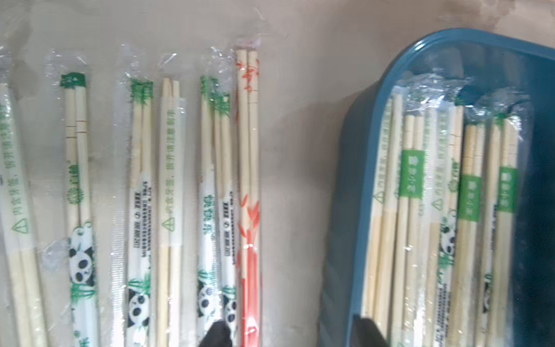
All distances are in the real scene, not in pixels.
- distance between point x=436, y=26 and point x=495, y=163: 9.1 centimeters.
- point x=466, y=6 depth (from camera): 21.4 centimeters.
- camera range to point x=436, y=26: 21.2 centimeters.
